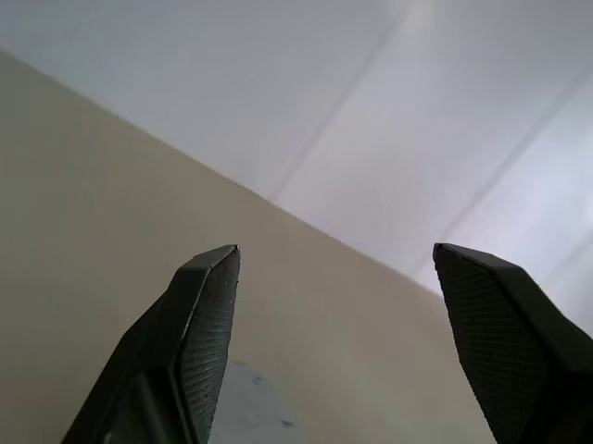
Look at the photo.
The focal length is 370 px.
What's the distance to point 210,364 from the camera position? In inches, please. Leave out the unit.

2.9

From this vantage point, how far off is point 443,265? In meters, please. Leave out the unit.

0.099

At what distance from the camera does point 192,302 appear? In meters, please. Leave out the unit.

0.068

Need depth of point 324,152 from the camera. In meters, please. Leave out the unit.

0.616

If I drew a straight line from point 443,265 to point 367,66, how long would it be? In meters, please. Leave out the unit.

0.535

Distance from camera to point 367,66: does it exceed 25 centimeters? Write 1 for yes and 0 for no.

1

